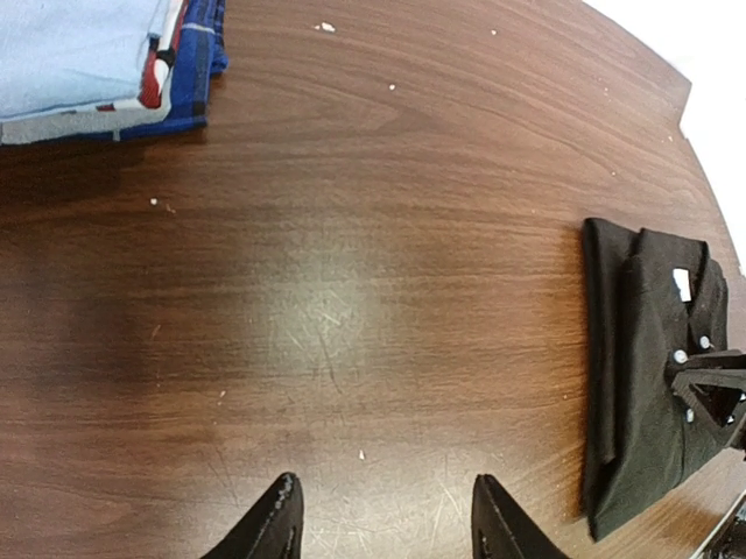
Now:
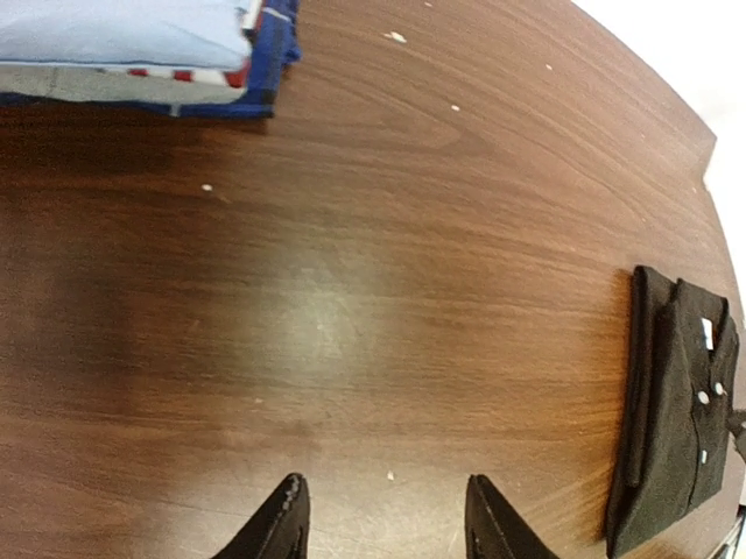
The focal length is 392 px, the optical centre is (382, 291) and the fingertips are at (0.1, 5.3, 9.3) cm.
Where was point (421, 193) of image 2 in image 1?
[361, 176]
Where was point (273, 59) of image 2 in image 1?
[199, 72]
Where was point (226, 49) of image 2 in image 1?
[122, 81]
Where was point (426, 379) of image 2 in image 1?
[385, 357]
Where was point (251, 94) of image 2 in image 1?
[180, 109]
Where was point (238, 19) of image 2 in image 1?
[141, 48]
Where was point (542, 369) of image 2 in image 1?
[512, 336]
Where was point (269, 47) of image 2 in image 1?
[194, 61]
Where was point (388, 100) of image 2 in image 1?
[322, 91]
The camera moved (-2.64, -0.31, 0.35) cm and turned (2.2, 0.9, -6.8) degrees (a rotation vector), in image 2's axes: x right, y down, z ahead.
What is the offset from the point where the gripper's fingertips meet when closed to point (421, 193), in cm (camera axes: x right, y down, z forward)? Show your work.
Same point in image 1: (361, 176)
Lens distortion: small
Without the rotation = (361, 176) rotated by (-2.2, -0.9, 6.8) degrees = (368, 190)
Parallax in x = 368 - 421 = -53 px
Pixels from centre = 368 - 382 = -14 px
Depth = (focal length * move right - pixels from centre * move ahead) / parallax = (392 * (-2.64) - (-14) * 0.35) / (-53) = (-1034.88 - (-4.9)) / (-53) = -1029.98 / (-53) = 19.4 cm
Right of the camera = (x - centre x) * depth / focal length = (421 - 382) * 19.4 / 392 = 1.9 cm
Down from the camera = (y - centre y) * depth / focal length = (193 - 291) * 19.4 / 392 = -4.8 cm
Offset = (right, down, depth) - fingertips = (1.9, -4.8, 19.4) - (0.1, 5.3, 9.3) = (1.8, -10.1, 10.1) cm
Would closing now pinch that exact spot? no
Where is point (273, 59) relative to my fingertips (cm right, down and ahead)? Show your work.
Same point in image 1: (199, 72)
Lens distortion: too large to triangulate
Depth by eye: about 14.7 cm
Right of the camera: about -4.8 cm
Down from the camera: about -10.1 cm
Offset = (right, down, depth) - fingertips = (-4.8, -10.1, 14.7) - (0.1, 5.3, 9.3) = (-4.9, -15.4, 5.4) cm
Would closing now pinch that exact spot? no
